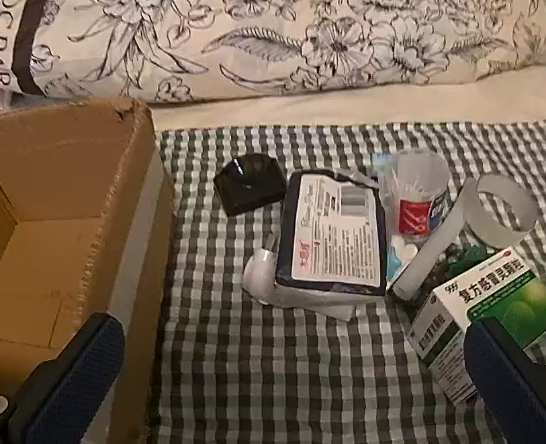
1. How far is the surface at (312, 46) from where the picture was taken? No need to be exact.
~534 mm
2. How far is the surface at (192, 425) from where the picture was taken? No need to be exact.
~296 mm
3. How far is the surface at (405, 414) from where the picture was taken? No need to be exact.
~290 mm
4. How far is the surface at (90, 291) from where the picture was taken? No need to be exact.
~208 mm
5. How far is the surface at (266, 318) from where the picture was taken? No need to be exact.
~358 mm
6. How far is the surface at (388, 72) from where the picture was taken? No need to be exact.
~565 mm
